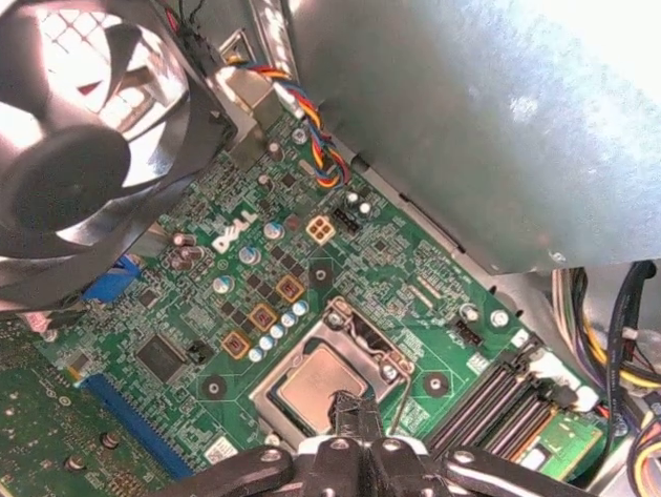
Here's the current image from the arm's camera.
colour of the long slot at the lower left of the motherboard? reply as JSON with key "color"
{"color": "blue"}

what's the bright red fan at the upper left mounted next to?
The fan there is black, not red, and it sits next to the motherboard.

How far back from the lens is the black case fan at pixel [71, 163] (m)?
0.107 m.

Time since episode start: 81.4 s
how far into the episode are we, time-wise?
81.4 s

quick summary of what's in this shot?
A gripper is reaching over the processor on a motherboard inside an open desktop computer, with a fan, a bare metal panel and cable bundles around it.

